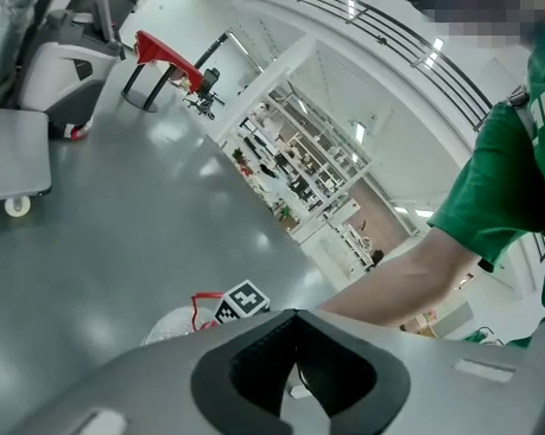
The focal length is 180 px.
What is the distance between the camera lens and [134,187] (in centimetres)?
113.0

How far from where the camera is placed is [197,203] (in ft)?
5.244

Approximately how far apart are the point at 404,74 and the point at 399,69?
0.309 ft

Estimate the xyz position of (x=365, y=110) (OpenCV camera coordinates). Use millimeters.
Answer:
(1957, -2369, 3301)

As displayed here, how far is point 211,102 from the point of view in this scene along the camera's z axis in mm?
4683

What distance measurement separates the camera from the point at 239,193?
8.034 feet

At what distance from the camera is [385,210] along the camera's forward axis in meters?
6.117

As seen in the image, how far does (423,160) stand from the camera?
2665 mm

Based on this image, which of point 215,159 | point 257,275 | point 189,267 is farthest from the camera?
point 215,159

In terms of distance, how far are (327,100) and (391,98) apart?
3.141 m

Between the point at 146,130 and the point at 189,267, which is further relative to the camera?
the point at 146,130

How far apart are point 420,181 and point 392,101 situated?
2.294 m

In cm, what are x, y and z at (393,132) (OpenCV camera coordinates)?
(237.5, -175.3, 294.7)

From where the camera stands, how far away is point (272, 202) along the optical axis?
126.19 inches

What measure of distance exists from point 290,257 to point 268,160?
1556 millimetres

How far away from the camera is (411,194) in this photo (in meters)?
4.145

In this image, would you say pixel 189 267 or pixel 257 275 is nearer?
pixel 189 267

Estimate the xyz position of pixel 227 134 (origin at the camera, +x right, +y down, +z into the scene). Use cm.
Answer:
(-79.0, -141.9, 294.7)

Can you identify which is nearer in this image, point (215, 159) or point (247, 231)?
point (247, 231)

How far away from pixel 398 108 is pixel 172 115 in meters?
3.407

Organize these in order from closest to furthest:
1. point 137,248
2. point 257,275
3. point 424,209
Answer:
point 137,248 < point 257,275 < point 424,209

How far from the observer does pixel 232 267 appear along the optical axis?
1348 millimetres

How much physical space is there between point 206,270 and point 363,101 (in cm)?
404.2
